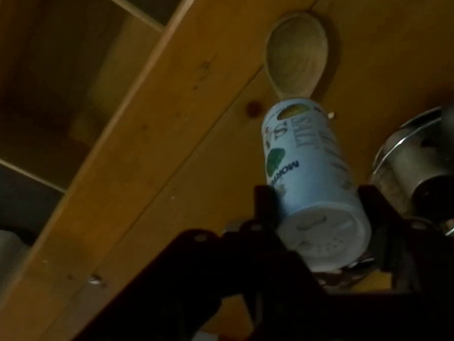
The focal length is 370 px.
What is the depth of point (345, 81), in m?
0.349
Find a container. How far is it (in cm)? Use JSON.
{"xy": [308, 163], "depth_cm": 16.0}
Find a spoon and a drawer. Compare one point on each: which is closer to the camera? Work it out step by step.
Spoon: pixel (297, 54), depth ≈ 33.2 cm
Drawer: pixel (85, 67), depth ≈ 61.5 cm
Comparison: 33.2 < 61.5
Closer: spoon
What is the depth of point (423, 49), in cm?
32.8
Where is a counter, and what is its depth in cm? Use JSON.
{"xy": [161, 199], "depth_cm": 45.1}
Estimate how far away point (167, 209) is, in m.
0.461
